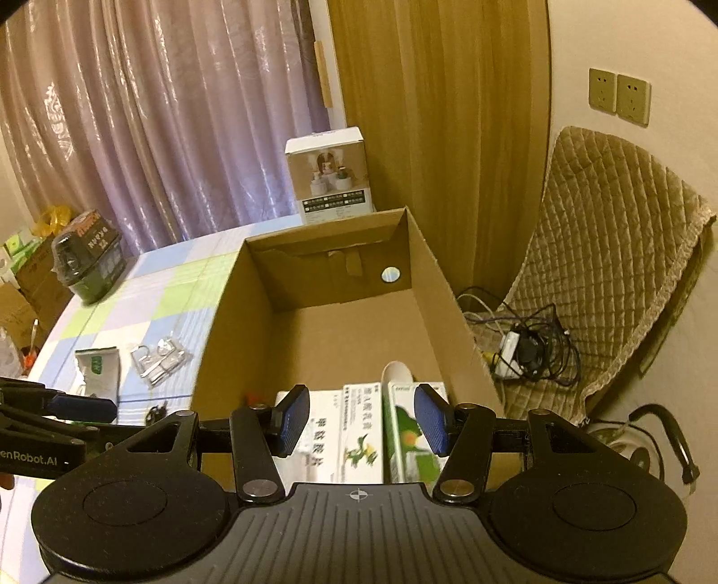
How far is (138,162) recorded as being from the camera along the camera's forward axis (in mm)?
1246

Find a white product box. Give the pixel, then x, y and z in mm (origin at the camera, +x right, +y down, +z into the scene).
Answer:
[332,174], at (-44, -231, 539)

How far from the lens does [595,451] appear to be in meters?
0.060

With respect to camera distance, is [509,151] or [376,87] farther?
[509,151]

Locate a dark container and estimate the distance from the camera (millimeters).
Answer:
(87,256), 548 millimeters

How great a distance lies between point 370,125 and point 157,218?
134.3cm

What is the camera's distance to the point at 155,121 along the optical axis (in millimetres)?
1164

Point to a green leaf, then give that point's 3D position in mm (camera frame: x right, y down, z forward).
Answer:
[96,366], at (-406, 86, 400)

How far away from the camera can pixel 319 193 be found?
22.03 inches

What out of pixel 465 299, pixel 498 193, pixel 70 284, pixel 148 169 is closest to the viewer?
pixel 70 284

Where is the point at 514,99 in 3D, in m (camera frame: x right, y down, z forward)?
(0.365, -0.492, 0.604)

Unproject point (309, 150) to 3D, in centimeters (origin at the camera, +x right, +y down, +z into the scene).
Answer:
(-8.0, -26.5, 50.6)

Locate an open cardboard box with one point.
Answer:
(215, 332)

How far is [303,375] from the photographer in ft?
1.301

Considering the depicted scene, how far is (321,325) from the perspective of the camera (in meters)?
0.457

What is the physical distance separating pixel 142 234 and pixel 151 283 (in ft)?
3.797

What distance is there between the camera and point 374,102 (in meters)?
0.598

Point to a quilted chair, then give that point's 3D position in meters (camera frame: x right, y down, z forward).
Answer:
(606, 269), at (0.477, -0.079, 0.512)

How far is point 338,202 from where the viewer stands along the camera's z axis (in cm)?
57.4

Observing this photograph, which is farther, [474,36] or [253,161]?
[253,161]

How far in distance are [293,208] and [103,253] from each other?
1116 millimetres

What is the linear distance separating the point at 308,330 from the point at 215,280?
25.5 centimetres

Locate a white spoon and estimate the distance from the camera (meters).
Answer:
(396, 373), 0.352 meters
